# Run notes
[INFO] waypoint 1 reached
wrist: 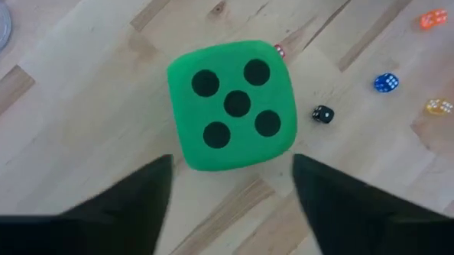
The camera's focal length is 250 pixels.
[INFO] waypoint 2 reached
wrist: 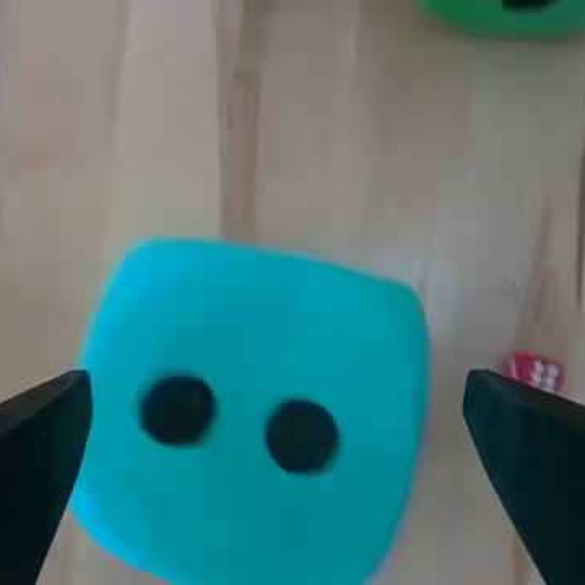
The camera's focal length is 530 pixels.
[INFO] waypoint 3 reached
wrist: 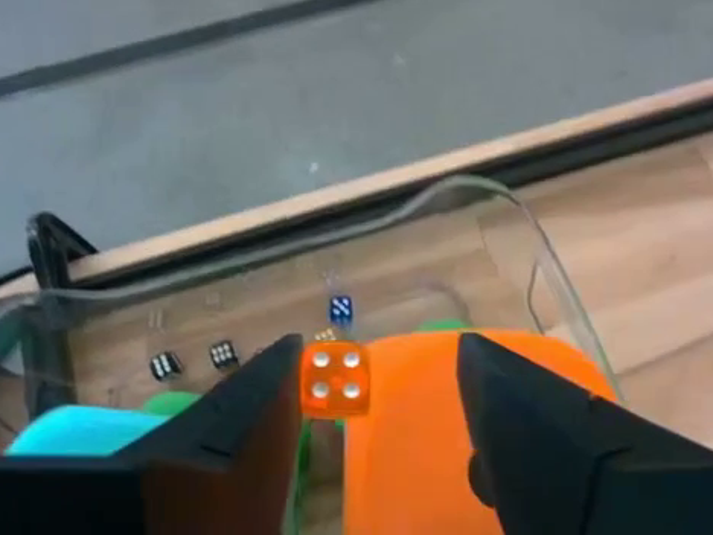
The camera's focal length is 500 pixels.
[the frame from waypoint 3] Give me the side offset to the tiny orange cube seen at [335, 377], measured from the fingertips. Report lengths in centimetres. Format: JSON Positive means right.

{"right_cm": -1.1}

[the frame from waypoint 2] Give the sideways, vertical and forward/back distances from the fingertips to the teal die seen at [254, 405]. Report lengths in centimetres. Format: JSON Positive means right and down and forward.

{"right_cm": -0.6, "down_cm": 0.3, "forward_cm": -0.1}

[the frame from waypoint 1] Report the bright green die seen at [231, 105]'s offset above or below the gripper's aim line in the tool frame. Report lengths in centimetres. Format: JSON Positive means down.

{"down_cm": -1.1}

